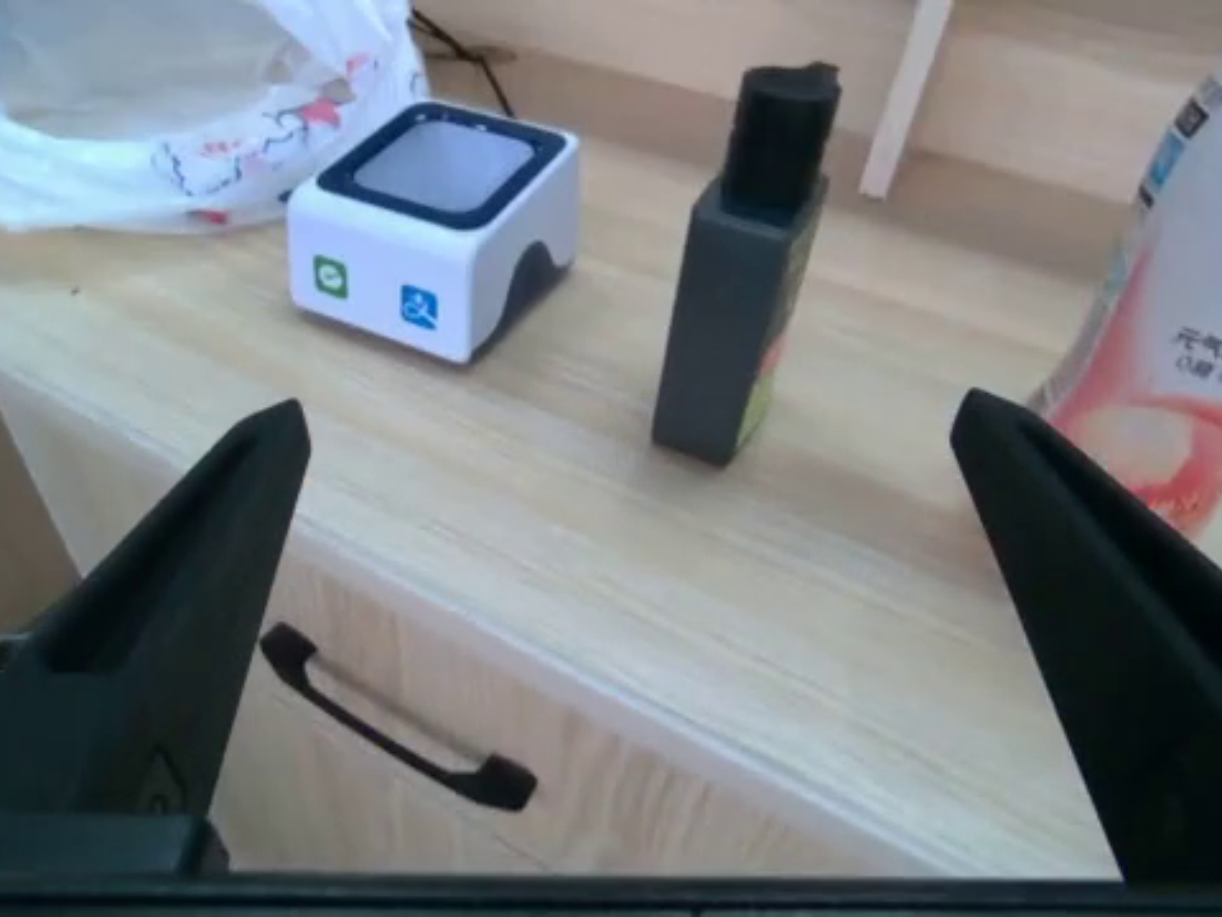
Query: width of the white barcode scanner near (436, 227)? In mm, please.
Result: Around 133 millimeters, I'd say.
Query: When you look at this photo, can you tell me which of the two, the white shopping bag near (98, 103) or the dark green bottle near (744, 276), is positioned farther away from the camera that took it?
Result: The white shopping bag is farther.
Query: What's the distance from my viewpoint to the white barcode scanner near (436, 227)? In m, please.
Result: About 0.338 meters from the camera.
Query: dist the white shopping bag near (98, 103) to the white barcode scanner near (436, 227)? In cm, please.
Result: Estimated: 36.8 centimeters.
